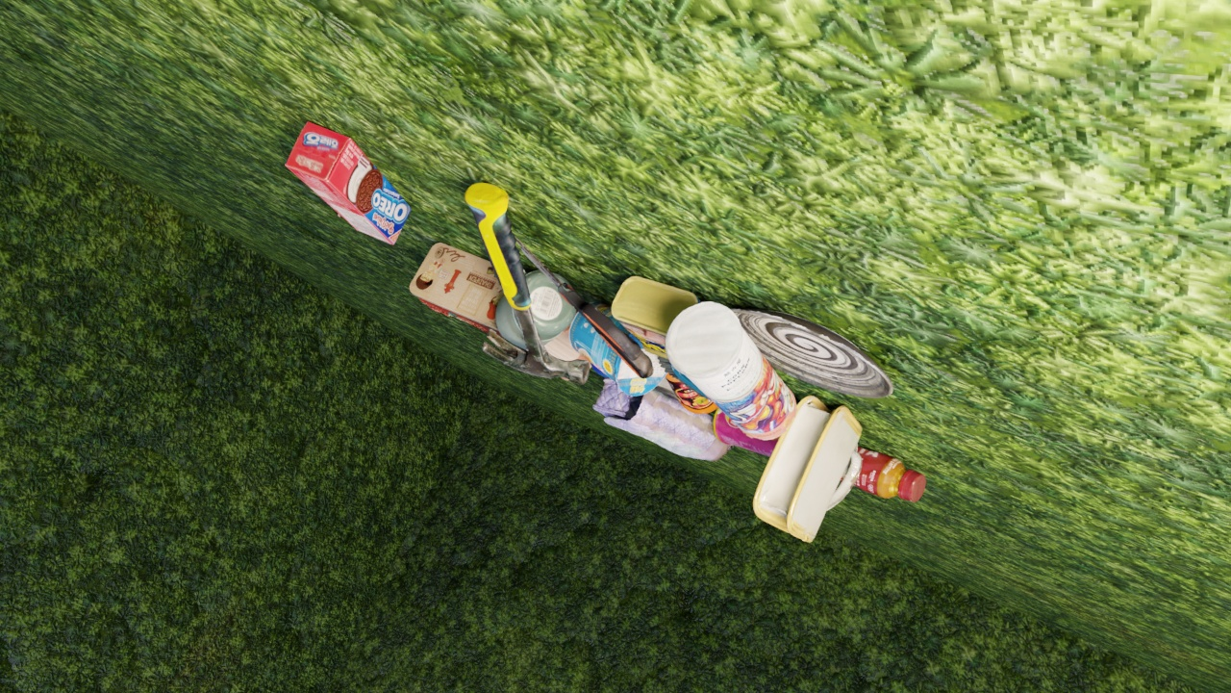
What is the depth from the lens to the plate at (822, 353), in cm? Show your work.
Edge pixels: (741, 323), (893, 385)
Actual size across the line of sight ≈ 15.5 cm
Size in pixels = sqrt((893 - 741)^2 + (385 - 323)^2) = 164 px
Focal length ≈ 880 px
Distance from the camera = focal length * actual size / size in pixels = 880 * 15.5 / 164 = 83.2 cm
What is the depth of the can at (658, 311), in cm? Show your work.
Edge pixels: (610, 313), (697, 299)
Actual size across the line of sight ≈ 9.2 cm
Size in pixels = sqrt((697 - 610)^2 + (313 - 299)^2) = 88 px
Distance from the camera = focal length * actual size / size in pixels = 880 * 9.2 / 88 = 92.0 cm
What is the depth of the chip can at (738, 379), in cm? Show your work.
Edge pixels: (683, 309), (776, 438)
Actual size across the line of sight ≈ 15.5 cm
Size in pixels = sqrt((776 - 683)^2 + (438 - 309)^2) = 159 px
Distance from the camera = focal length * actual size / size in pixels = 880 * 15.5 / 159 = 85.8 cm
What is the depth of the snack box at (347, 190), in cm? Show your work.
Edge pixels: (298, 136), (401, 230)
Actual size across the line of sight ≈ 16.1 cm
Size in pixels = sqrt((401 - 298)^2 + (230 - 136)^2) = 139 px
Distance from the camera = focal length * actual size / size in pixels = 880 * 16.1 / 139 = 101.9 cm
